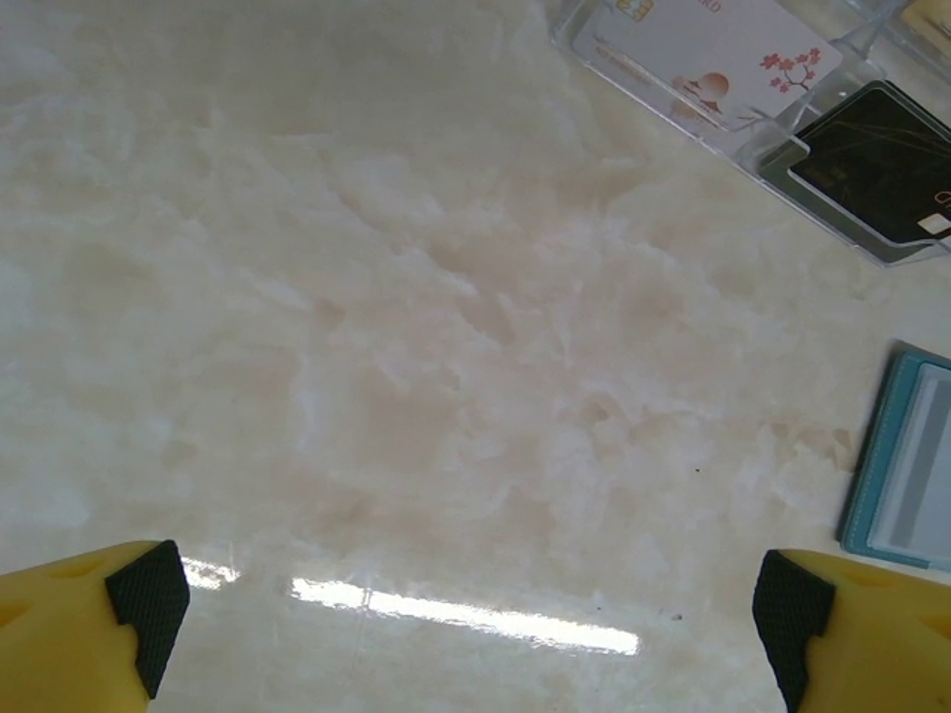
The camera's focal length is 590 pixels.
If this photo were printed and then turned round through a half circle, which side would the card holder @ (761,144) be on, right or left? left
If the white card @ (740,58) slid a bit rightward in the camera's view, would the room between it and the gripper become larger or smaller? larger
